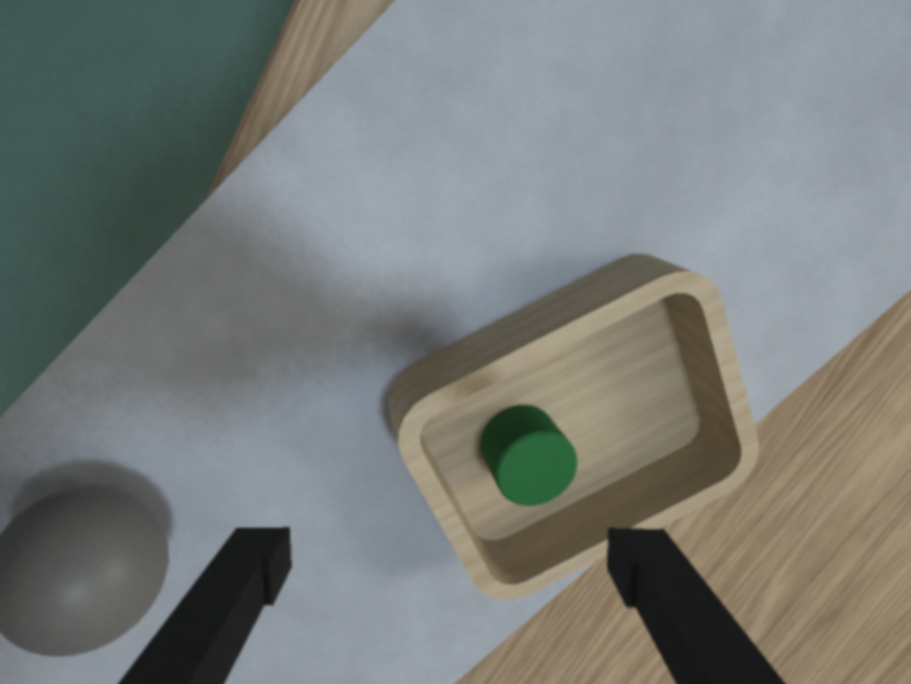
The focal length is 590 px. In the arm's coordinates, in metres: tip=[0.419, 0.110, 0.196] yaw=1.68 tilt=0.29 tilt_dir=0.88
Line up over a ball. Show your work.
Ball: pixel (76, 570)
Spot straight below the gripper: (386, 354)
Gap right in the image ≈ -0.107 m
Gap up in the image ≈ -0.045 m
Image right, in the arm's axes = (cos(yaw), sin(yaw)) = (cos(1.68), sin(1.68)) = (-0.109, 0.994)
Image up, in the arm's axes = (-sin(yaw), cos(yaw)) = (-0.994, -0.109)
Move = gap right * image right + gap up * image up = -0.107 * (-0.109, 0.994) + (-0.045) * (-0.994, -0.109) = (0.056, -0.101) m
New position = tip + move = (0.419, 0.110) + (0.056, -0.101) = (0.475, 0.009) m
Distance to move = sqrt(0.056^2 + (-0.101)^2) = 0.115 m
Lined up to begin with (within 0.02 m)? 0.115 >= 0.02, so no
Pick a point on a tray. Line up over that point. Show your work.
Tray: pixel (607, 396)
Spot straight below the gripper: (386, 354)
Gap right in the image ≈ 0.095 m
Gap up in the image ≈ -0.027 m
Image right, in the arm's axes = (cos(yaw), sin(yaw)) = (cos(1.68), sin(1.68)) = (-0.109, 0.994)
Image up, in the arm's axes = (-sin(yaw), cos(yaw)) = (-0.994, -0.109)
Move = gap right * image right + gap up * image up = 0.095 * (-0.109, 0.994) + (-0.027) * (-0.994, -0.109) = (0.016, 0.097) m
New position = tip + move = (0.419, 0.110) + (0.016, 0.097) = (0.435, 0.207) m
Distance to move = sqrt(0.016^2 + 0.097^2) = 0.098 m
Lined up to begin with (within 0.02 m)? 0.098 >= 0.02, so no
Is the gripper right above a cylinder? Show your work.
Cylinder: pixel (527, 455)
Spot straight below the gripper: (386, 354)
Gap right in the image ≈ 0.049 m
Gap up in the image ≈ -0.037 m
Image right, in the arm's axes = (cos(yaw), sin(yaw)) = (cos(1.68), sin(1.68)) = (-0.109, 0.994)
Image up, in the arm's axes = (-sin(yaw), cos(yaw)) = (-0.994, -0.109)
Move = gap right * image right + gap up * image up = 0.049 * (-0.109, 0.994) + (-0.037) * (-0.994, -0.109) = (0.031, 0.053) m
New position = tip + move = (0.419, 0.110) + (0.031, 0.053) = (0.450, 0.163) m
Distance to move = sqrt(0.031^2 + 0.053^2) = 0.061 m
Lined up (within 0.02 m)? 0.061 >= 0.02, so no
